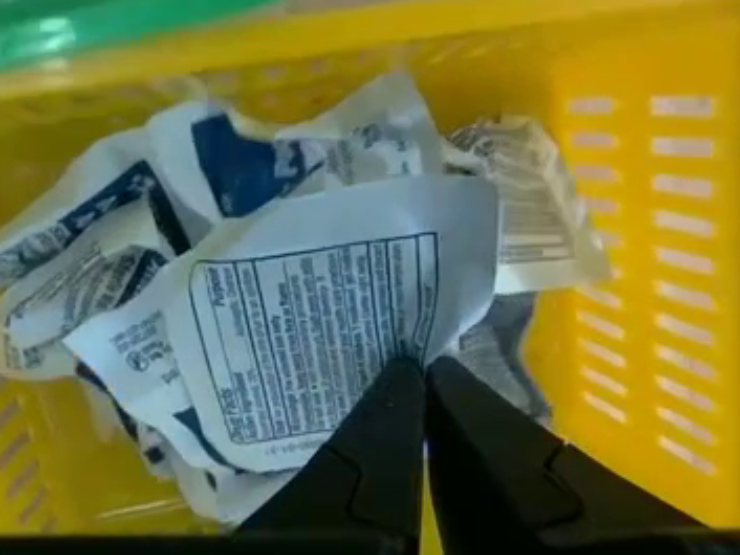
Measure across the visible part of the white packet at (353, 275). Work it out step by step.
Actual size ≈ 6.1 cm
Endpoints: (190, 396), (484, 180)
Size in the image = √((484 − 190)² + (396 − 180)²) = 365 px
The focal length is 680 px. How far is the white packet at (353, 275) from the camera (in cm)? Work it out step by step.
Depth = focal length × actual size / size in the image = 680 × 6.1 / 365 = 11.4 cm
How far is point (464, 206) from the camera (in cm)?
10.7
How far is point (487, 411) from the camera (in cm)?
8.8
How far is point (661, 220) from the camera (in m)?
0.132
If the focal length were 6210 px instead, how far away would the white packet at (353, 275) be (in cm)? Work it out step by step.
Depth = focal length × actual size / size in the image = 6210 × 6.1 / 365 = 103.8 cm
